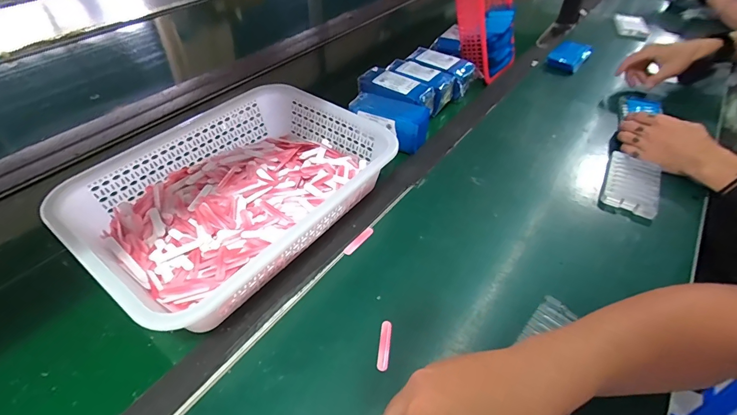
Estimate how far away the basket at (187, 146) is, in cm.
47.8
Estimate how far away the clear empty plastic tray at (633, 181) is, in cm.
55.5
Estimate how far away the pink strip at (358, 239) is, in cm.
47.1
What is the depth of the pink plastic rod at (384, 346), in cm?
37.8
